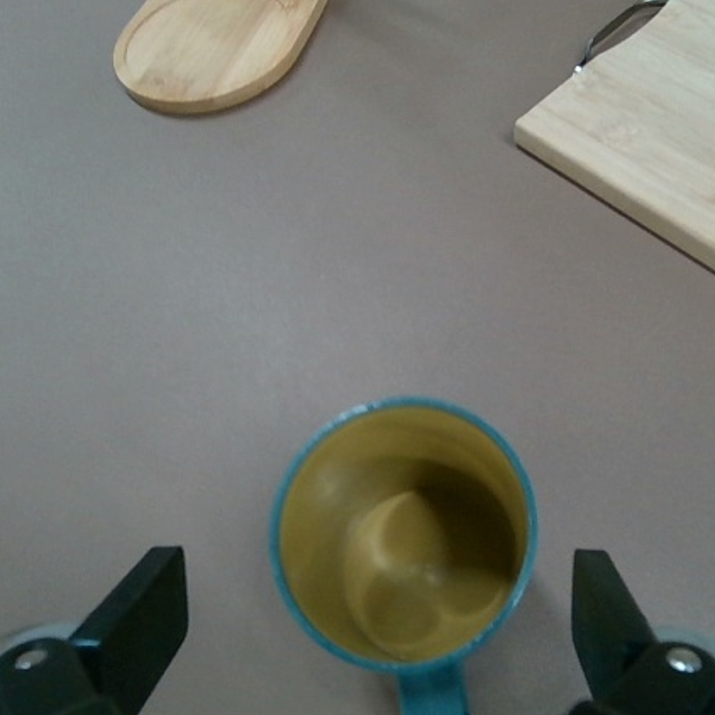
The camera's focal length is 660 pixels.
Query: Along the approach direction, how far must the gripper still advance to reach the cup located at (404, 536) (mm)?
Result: roughly 126 millimetres
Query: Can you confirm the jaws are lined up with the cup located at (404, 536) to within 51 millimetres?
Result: yes
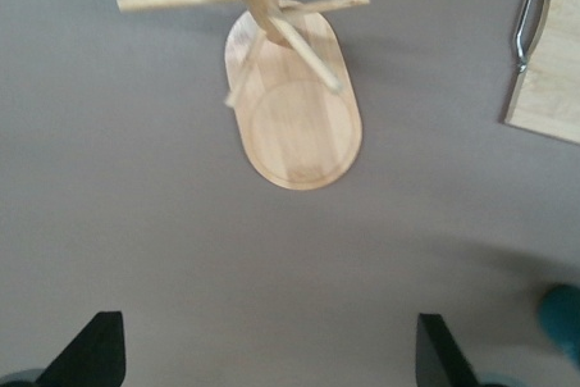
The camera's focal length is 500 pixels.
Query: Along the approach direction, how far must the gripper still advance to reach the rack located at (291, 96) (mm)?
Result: roughly 415 millimetres
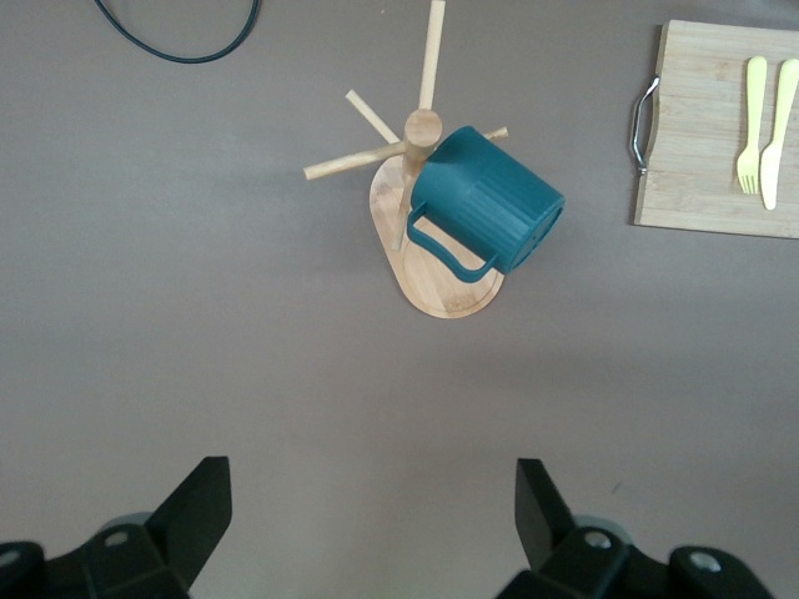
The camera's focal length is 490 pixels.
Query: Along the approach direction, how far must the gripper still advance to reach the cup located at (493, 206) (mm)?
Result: roughly 205 millimetres
